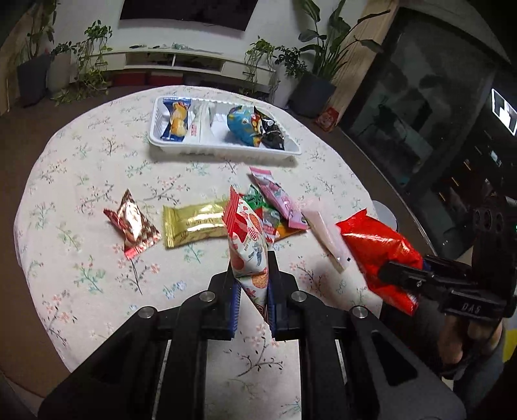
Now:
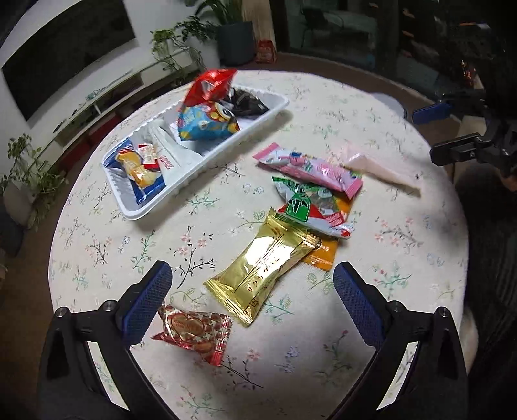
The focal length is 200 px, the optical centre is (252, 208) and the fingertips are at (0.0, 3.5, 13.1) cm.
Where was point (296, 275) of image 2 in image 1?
[220, 243]
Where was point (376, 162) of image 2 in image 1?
[323, 224]
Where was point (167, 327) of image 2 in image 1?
[121, 208]
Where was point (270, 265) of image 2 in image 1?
[210, 221]
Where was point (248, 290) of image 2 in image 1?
[187, 225]
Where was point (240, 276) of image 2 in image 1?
[188, 215]
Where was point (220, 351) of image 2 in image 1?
[138, 251]
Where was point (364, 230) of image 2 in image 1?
[286, 256]
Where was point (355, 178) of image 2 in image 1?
[304, 223]
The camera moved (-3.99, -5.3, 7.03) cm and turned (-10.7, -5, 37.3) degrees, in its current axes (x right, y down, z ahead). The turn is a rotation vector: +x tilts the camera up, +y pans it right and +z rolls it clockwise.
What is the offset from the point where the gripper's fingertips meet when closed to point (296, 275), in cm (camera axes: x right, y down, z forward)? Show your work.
Match in image 1: (220, 243)
Lens distortion: small
With the camera's turn undone = (220, 243) rotated by (10.7, 5, -37.3) degrees = (252, 214)
Parallax in y = 214 − 275 = -61 px
Pixels from centre = 214 − 208 = 6 px
Depth = (focal length × move down − pixels from centre × move ahead) ÷ parallax = (200 × (-5.3) − 6 × 7.03) ÷ (-61) = (-1060 − 42.18) ÷ (-61) = -1102.18 ÷ (-61) = 18.1 cm
Right of the camera ≈ 4.2 cm
Down from the camera ≈ 6.4 cm
Offset = (right, down, depth) − fingertips = (4.2, 6.4, 18.1) − (0.0, 3.5, 13.1) = (4.2, 2.9, 5.0) cm
If I closed now, would that point be between the fingertips? no
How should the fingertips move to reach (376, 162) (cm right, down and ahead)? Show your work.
Match in image 1: (323, 224)
Lens distortion: too large to triangulate
Depth by eye ≈ 21.6 cm
Right of the camera ≈ 16.0 cm
Down from the camera ≈ -5.8 cm
Offset = (right, down, depth) − fingertips = (16.0, -5.8, 21.6) − (0.0, 3.5, 13.1) = (16.0, -9.3, 8.5) cm
If I closed now, would that point be between the fingertips? no
